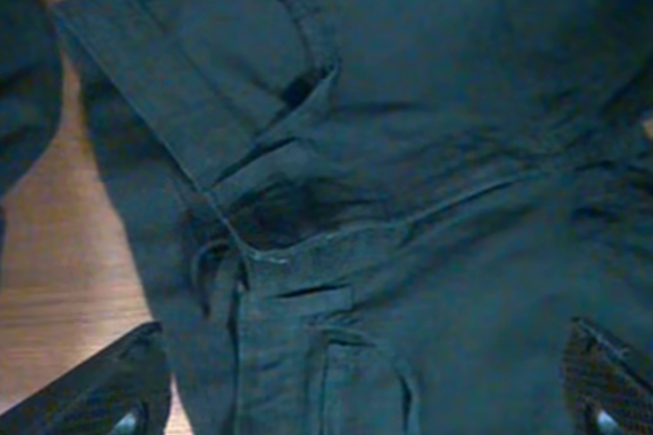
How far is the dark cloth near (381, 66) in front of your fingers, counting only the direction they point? 25.5 cm
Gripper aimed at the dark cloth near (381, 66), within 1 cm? no
